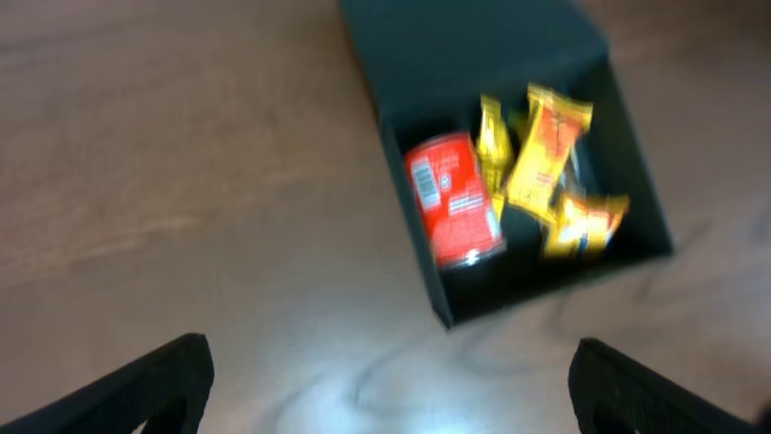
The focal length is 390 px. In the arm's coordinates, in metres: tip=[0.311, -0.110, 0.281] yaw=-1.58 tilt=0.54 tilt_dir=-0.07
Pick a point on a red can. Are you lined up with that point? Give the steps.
Red can: pixel (461, 224)
Where the gripper would land: (375, 276)
Error right in the image ≈ 0.070 m
Error up in the image ≈ 0.047 m
Image right, in the arm's axes = (cos(yaw), sin(yaw)) = (cos(-1.58), sin(-1.58)) = (-0.009, -1.000)
Image up, in the arm's axes = (-sin(yaw), cos(yaw)) = (1.000, -0.009)
Move = error right × image right + error up × image up = 0.070 × (-0.009, -1.000) + 0.047 × (1.000, -0.009) = (0.046, -0.070) m
New position = tip + move = (0.311, -0.110) + (0.046, -0.070) = (0.357, -0.180) m
Length of the move = √(0.046² + (-0.070)²) = 0.084 m
Lined up (within 0.02 m)? 0.084 ≥ 0.02, so no
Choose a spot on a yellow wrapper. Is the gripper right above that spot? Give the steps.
Yellow wrapper: pixel (560, 116)
Where the gripper would land: (375, 276)
Error right in the image ≈ 0.162 m
Error up in the image ≈ 0.145 m
Image right, in the arm's axes = (cos(yaw), sin(yaw)) = (cos(-1.58), sin(-1.58)) = (-0.009, -1.000)
Image up, in the arm's axes = (-sin(yaw), cos(yaw)) = (1.000, -0.009)
Move = error right × image right + error up × image up = 0.162 × (-0.009, -1.000) + 0.145 × (1.000, -0.009) = (0.144, -0.163) m
New position = tip + move = (0.311, -0.110) + (0.144, -0.163) = (0.455, -0.273) m
Length of the move = √(0.144² + (-0.163)²) = 0.217 m
Lined up (within 0.02 m)? 0.217 ≥ 0.02, so no
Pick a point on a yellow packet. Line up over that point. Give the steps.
Yellow packet: pixel (494, 144)
Where the gripper would land: (375, 276)
Error right in the image ≈ 0.106 m
Error up in the image ≈ 0.123 m
Image right, in the arm's axes = (cos(yaw), sin(yaw)) = (cos(-1.58), sin(-1.58)) = (-0.009, -1.000)
Image up, in the arm's axes = (-sin(yaw), cos(yaw)) = (1.000, -0.009)
Move = error right × image right + error up × image up = 0.106 × (-0.009, -1.000) + 0.123 × (1.000, -0.009) = (0.122, -0.107) m
New position = tip + move = (0.311, -0.110) + (0.122, -0.107) = (0.433, -0.217) m
Length of the move = √(0.122² + (-0.107)²) = 0.162 m
Already lined up (within 0.02 m)? 0.162 ≥ 0.02, so no
